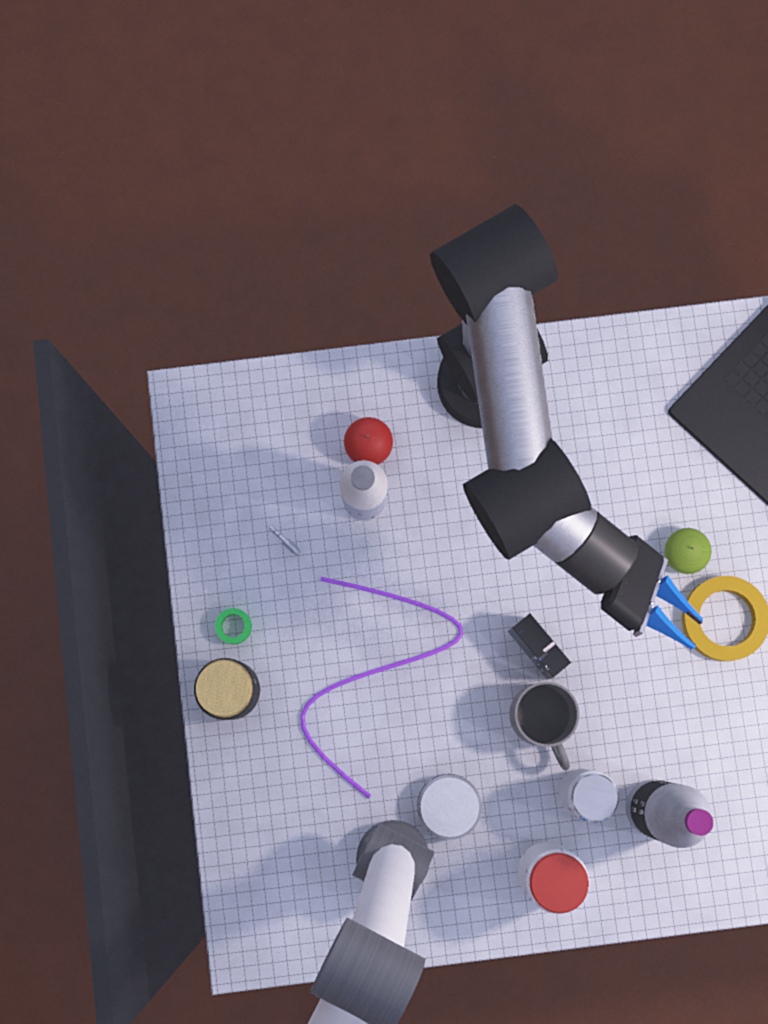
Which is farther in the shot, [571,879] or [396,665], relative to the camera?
[396,665]

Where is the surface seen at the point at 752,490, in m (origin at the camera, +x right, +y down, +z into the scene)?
(0.508, -0.030, 2.055)

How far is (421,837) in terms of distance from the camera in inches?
77.33

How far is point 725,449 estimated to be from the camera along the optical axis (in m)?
2.058

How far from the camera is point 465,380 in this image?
6.134 ft

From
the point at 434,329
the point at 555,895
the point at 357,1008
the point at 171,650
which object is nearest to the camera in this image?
the point at 357,1008

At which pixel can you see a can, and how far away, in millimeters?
(449, 806), 1968 millimeters

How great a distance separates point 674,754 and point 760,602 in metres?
0.236

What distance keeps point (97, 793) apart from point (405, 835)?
0.406 meters

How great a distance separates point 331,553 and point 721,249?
130.0 cm

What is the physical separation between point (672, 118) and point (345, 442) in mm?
1344

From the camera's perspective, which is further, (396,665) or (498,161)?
(498,161)

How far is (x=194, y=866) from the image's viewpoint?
104.09 inches

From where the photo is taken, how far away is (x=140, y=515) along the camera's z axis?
2.515 m

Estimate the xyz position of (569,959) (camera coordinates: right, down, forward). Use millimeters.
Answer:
(343, 828, 2759)

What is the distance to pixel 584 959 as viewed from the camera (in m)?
2.759

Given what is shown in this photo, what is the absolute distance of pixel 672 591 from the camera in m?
1.688

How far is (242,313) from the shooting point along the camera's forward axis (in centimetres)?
293.4
